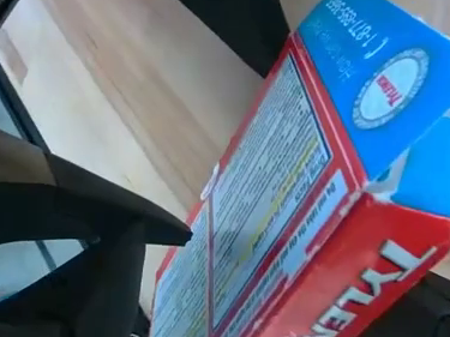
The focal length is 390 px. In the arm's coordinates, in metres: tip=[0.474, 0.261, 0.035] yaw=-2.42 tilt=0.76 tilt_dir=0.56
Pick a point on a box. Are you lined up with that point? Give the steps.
Box: at (399, 137)
Where the gripper would land if lowered straight down: (237, 246)
Offset right in the picture ≈ 0.043 m
Offset up in the picture ≈ 0.037 m
Picture right, in the arm's axes = (cos(yaw), sin(yaw)) = (cos(-2.42), sin(-2.42)) = (-0.751, -0.661)
Picture up, in the arm's axes = (-sin(yaw), cos(yaw)) = (0.661, -0.751)
Move = offset right × picture right + offset up × picture up = 0.043 × (-0.751, -0.661) + 0.037 × (0.661, -0.751) = (-0.008, -0.056) m
Target = tip + move = (0.474, 0.261) + (-0.008, -0.056) = (0.466, 0.205) m
Distance to move = √((-0.008)² + (-0.056)²) = 0.057 m
Lined up (within 0.02 m)? 0.057 ≥ 0.02, so no
